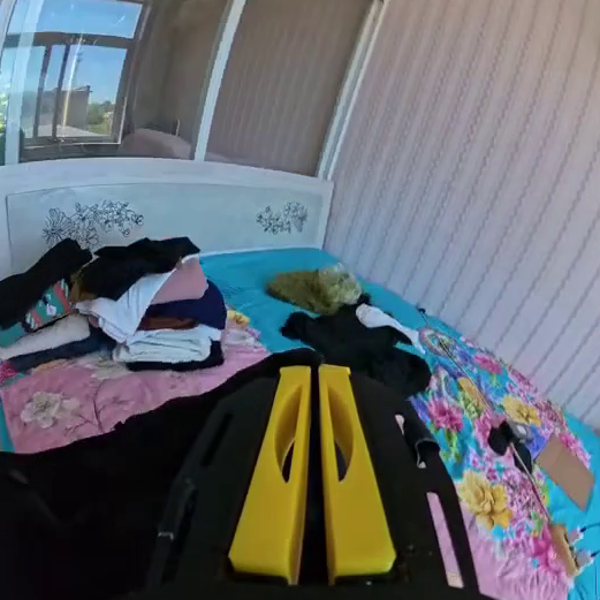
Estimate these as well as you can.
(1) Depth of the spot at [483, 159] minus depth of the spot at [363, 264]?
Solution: -0.71 m.
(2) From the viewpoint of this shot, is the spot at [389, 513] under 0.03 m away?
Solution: No.
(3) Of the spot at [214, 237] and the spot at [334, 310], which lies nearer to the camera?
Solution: The spot at [334, 310].
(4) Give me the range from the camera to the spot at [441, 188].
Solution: 1.75 m.
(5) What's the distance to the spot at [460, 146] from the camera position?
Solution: 1.61 m.
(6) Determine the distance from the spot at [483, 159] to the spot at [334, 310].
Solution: 1.18 m.
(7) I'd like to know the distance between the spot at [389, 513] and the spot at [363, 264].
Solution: 2.25 m.
